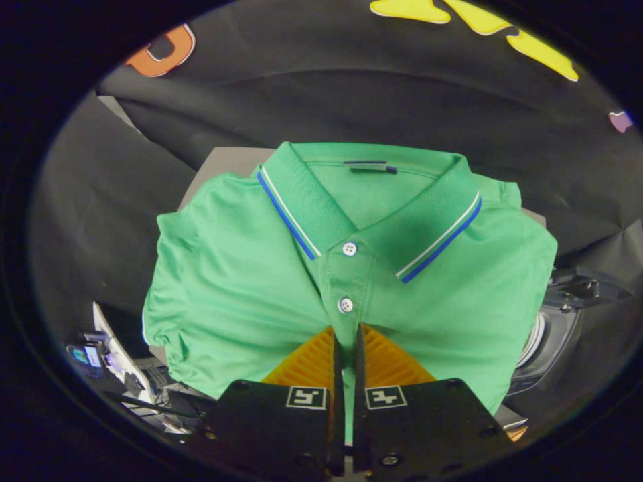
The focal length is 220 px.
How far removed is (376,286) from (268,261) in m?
0.078

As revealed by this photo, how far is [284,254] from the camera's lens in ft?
0.487

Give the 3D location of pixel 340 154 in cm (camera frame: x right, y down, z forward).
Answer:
(1.2, -7.2, 14.5)

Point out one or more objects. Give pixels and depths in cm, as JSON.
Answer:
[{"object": "green polo shirt", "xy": [238, 281], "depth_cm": 15.5}]

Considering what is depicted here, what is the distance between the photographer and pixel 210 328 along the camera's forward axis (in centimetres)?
15.5

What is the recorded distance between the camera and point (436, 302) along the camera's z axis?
123 mm

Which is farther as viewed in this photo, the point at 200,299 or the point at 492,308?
the point at 200,299

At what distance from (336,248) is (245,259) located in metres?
0.072

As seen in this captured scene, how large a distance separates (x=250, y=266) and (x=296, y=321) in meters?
0.057

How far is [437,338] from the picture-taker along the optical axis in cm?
11.6

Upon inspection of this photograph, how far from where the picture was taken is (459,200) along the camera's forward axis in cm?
11.6

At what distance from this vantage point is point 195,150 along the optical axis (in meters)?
0.735

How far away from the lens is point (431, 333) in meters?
0.119

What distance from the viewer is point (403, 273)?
0.411 ft

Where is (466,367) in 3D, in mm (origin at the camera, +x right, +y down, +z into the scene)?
(99, 105, 101)

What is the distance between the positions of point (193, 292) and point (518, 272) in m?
0.269

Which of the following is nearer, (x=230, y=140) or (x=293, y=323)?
(x=293, y=323)
